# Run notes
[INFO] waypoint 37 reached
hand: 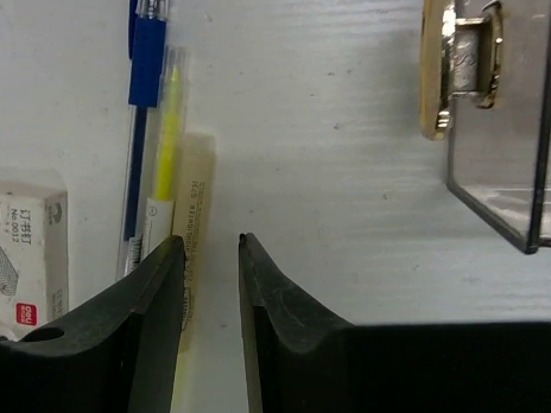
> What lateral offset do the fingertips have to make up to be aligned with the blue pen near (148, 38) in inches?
0.8 inches left
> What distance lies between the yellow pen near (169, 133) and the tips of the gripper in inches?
1.7 inches
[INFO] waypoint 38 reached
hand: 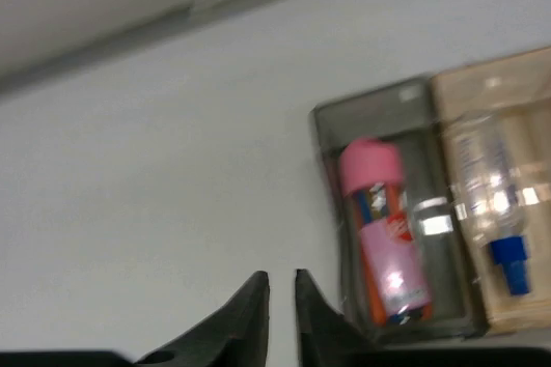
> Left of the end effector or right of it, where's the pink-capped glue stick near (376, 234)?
Right
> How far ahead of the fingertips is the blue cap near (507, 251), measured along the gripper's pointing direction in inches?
2.9 inches
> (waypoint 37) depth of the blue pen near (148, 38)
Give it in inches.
6.1 inches
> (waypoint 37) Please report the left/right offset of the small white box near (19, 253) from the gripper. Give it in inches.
2.8 inches left
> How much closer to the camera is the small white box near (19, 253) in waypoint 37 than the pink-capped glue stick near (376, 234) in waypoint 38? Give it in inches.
3.7 inches
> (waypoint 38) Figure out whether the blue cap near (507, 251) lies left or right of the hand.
Right
